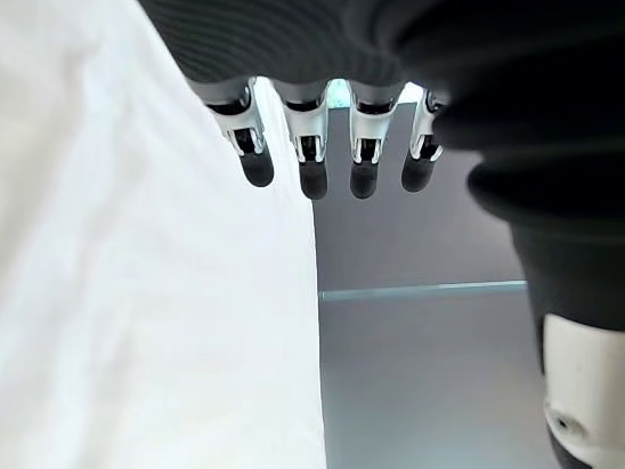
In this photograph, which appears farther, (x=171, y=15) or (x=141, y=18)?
(x=141, y=18)

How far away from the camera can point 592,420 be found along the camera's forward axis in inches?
2.52

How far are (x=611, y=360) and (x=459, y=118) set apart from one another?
0.049 metres

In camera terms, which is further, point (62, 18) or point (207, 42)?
point (62, 18)

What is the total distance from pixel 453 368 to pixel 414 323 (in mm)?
163

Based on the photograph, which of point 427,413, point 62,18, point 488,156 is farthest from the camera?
point 427,413

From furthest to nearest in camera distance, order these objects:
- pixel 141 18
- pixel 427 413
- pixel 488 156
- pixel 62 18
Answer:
pixel 427 413, pixel 141 18, pixel 62 18, pixel 488 156

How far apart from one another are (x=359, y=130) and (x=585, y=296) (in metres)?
0.105

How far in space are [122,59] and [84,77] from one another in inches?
1.08

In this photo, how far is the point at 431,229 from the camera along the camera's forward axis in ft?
3.490

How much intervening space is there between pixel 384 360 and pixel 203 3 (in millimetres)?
1069

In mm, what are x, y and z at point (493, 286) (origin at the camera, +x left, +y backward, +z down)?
(-549, -1046, 159)

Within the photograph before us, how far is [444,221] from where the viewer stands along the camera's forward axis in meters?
1.057

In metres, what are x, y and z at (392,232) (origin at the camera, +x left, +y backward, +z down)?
(-0.248, -1.083, -0.006)

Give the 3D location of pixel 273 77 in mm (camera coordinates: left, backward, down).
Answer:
(9, -86, -36)

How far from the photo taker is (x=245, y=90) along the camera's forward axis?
0.108m

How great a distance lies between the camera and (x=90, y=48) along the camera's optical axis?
0.135 metres

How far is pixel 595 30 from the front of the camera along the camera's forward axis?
46 mm

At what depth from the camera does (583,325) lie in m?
0.058

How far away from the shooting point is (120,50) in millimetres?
152

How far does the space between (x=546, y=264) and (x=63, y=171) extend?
137 mm

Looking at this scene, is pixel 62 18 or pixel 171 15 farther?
pixel 62 18

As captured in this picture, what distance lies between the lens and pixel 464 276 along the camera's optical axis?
1055 mm
